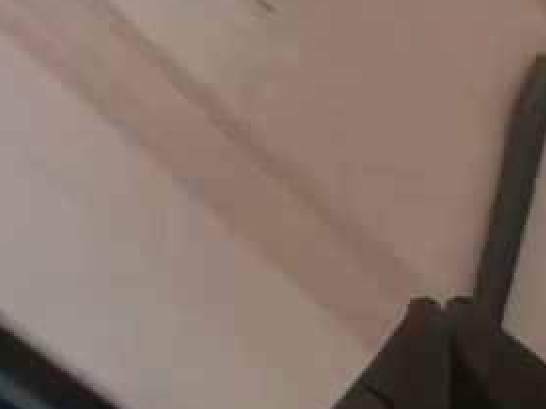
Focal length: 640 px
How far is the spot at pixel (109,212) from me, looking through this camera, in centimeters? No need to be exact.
Around 19 centimeters.
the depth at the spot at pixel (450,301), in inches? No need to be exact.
Around 4 inches.
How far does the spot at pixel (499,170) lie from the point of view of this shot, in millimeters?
Around 167 millimeters.
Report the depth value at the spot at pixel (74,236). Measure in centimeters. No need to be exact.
Around 19 centimeters.
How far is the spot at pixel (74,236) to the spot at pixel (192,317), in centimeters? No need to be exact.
Around 4 centimeters.
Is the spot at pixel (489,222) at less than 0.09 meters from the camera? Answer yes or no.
No.
